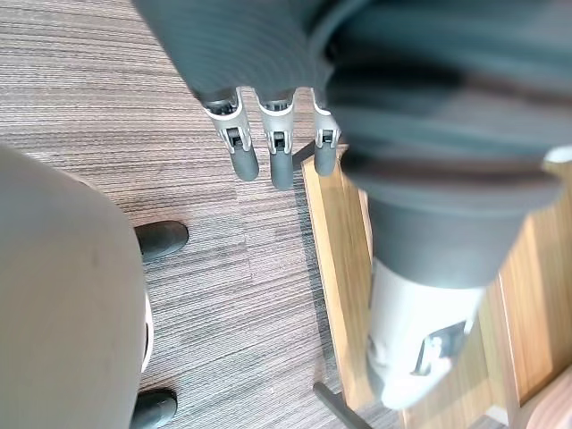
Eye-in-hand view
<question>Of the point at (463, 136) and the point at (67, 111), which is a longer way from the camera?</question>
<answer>The point at (67, 111)</answer>
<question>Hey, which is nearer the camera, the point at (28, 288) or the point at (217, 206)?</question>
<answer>The point at (28, 288)</answer>
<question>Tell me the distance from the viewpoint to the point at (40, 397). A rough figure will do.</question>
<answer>~4 inches</answer>
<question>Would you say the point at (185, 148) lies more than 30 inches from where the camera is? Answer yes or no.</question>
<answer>No</answer>
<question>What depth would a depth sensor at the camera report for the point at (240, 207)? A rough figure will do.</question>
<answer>~23 inches</answer>
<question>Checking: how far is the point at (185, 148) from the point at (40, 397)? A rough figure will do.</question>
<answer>~20 inches</answer>
